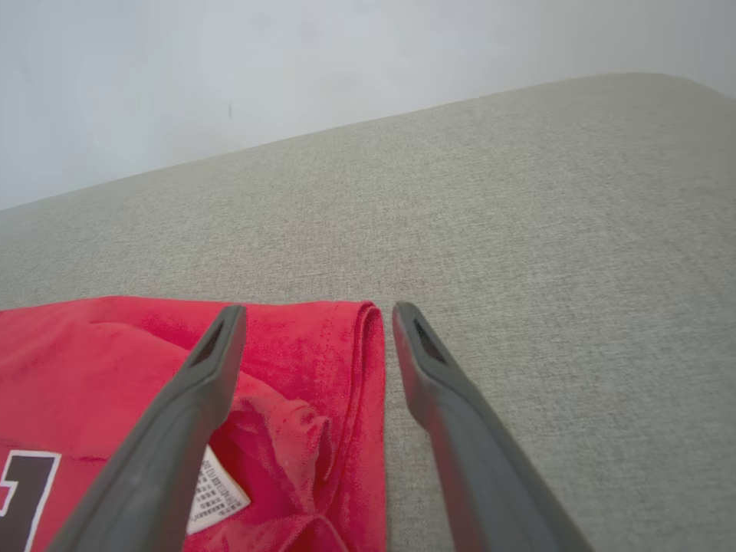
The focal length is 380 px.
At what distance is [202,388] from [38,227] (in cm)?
37.7

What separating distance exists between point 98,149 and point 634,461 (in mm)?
720

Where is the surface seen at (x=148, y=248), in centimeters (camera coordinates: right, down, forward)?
(-15.4, -2.0, 25.2)

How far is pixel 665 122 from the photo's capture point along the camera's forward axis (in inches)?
11.06

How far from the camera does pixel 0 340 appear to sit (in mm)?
195

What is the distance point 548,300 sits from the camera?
172mm

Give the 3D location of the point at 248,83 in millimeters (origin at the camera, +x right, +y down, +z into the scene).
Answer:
(-165, -266, 522)

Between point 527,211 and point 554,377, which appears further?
point 527,211

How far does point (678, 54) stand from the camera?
522 millimetres

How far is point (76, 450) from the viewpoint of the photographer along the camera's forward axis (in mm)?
147

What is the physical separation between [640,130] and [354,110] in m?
0.37

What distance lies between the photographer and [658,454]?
123 mm

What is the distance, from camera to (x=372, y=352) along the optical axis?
0.16m

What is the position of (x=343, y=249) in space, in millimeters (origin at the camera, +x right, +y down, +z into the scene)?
(-14, -15, 216)

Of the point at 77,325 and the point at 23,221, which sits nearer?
the point at 77,325

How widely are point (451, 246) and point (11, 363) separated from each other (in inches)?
9.55

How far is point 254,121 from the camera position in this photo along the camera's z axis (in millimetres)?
551

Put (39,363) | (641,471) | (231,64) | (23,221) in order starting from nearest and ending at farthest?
(641,471) → (39,363) → (23,221) → (231,64)

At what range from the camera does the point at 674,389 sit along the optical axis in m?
0.14

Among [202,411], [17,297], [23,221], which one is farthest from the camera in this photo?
[23,221]

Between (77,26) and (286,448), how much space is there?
62.6 cm

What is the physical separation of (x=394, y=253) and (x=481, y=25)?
435mm

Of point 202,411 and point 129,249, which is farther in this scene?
point 129,249
